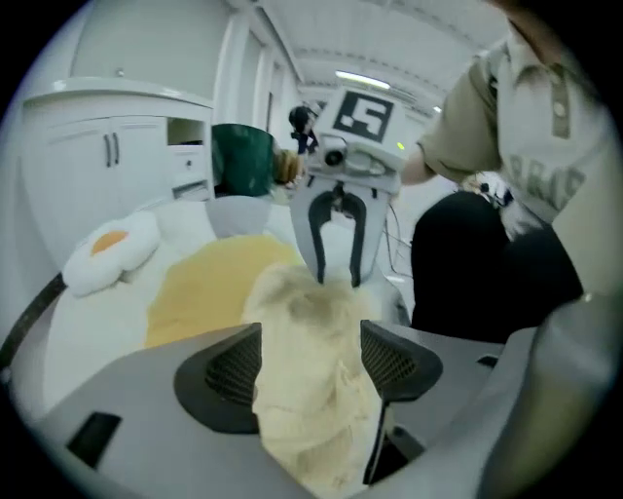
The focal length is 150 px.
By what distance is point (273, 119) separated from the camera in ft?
8.528

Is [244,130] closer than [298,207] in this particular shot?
No

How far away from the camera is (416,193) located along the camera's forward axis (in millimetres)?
2310

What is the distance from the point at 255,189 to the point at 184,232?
1261 millimetres

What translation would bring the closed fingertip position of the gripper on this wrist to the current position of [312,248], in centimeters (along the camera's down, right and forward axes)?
(-5.8, -0.5, 2.8)

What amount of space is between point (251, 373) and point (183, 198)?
0.988m

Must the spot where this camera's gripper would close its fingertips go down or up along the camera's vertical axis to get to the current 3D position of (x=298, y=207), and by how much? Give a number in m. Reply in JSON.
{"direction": "up", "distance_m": 0.099}

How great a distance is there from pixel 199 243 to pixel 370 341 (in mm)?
488

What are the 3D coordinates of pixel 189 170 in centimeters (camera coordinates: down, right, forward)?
(-47.5, -69.1, 63.9)

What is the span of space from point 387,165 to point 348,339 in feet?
0.780

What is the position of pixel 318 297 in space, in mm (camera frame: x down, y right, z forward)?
(79, 15, 252)

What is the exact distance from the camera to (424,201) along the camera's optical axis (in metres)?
2.203

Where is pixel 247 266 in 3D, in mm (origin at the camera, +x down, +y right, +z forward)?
(31, -142, 322)

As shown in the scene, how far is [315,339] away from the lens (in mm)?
199

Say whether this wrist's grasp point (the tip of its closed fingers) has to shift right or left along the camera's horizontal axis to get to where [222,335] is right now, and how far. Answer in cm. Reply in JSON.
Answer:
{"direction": "left", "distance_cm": 5.3}

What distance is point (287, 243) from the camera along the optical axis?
16.20 inches

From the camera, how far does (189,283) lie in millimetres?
243

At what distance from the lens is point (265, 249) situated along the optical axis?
378 mm

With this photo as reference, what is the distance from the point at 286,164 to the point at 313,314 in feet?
8.163

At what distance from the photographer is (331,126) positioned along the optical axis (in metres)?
0.112

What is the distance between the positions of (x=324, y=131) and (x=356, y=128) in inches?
1.18

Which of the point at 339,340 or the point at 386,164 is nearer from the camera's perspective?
the point at 386,164

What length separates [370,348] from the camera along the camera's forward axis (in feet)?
0.251

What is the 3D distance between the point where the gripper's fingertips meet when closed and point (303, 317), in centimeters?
12.1

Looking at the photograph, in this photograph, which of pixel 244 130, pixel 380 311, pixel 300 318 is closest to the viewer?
pixel 300 318

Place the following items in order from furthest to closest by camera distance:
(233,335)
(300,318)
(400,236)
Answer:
(400,236)
(300,318)
(233,335)
